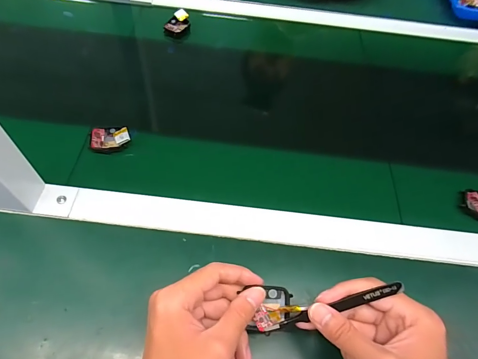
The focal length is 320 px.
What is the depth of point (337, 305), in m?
0.27
